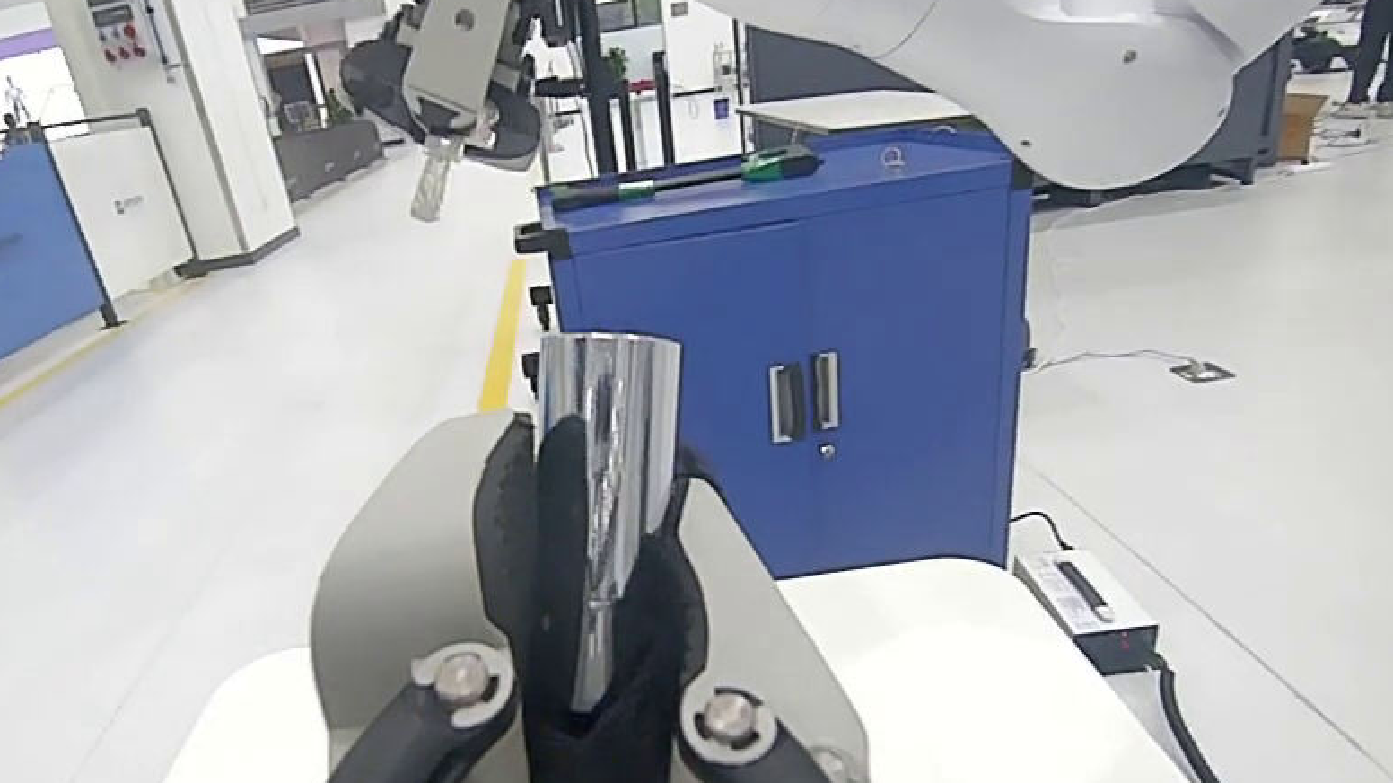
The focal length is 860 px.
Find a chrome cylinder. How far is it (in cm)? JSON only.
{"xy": [611, 388], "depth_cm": 11.4}
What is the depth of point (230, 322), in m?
4.726
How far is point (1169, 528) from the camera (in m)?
1.769
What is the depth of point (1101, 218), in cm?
400.6
